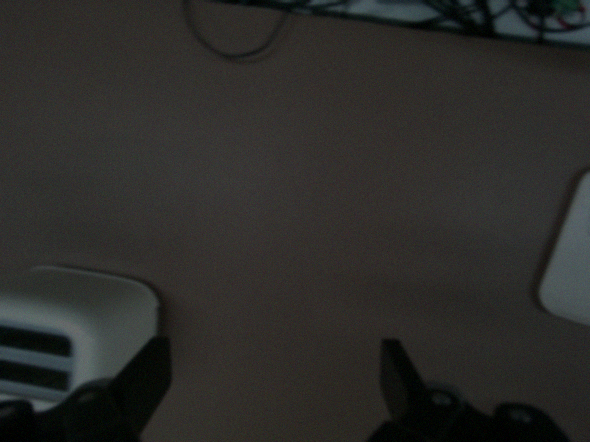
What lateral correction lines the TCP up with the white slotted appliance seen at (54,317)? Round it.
27 centimeters left
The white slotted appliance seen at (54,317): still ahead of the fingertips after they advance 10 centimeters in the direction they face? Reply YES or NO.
YES
